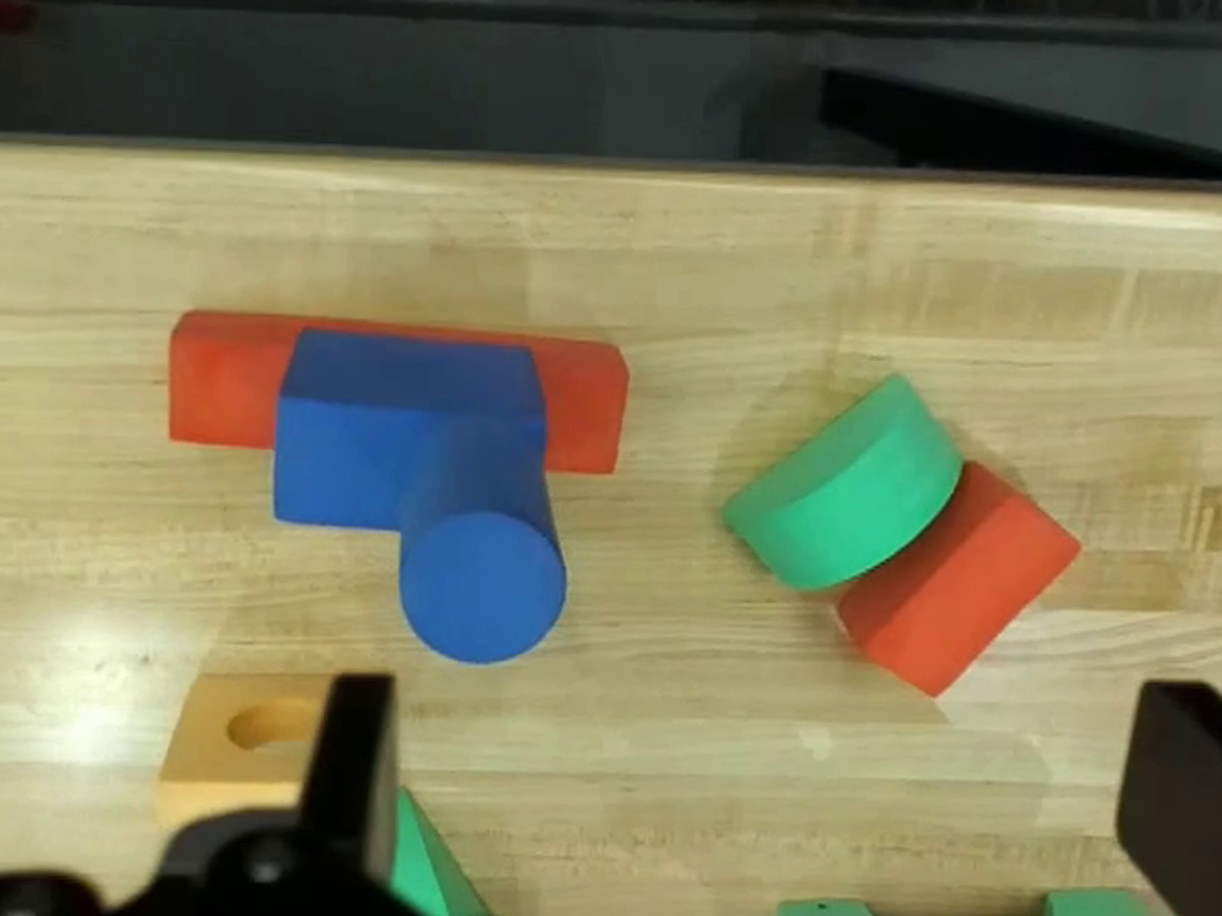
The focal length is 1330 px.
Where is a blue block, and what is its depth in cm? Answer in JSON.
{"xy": [337, 454], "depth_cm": 36.4}
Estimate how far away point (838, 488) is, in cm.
45.0
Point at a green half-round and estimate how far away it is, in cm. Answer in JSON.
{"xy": [847, 487], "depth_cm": 45.0}
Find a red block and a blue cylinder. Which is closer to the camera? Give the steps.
Red block: pixel (962, 585), depth ≈ 46.9 cm
Blue cylinder: pixel (479, 585), depth ≈ 29.3 cm
Comparison: 29.3 < 46.9
Closer to the camera: blue cylinder
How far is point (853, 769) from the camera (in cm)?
54.5
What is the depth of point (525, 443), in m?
0.35
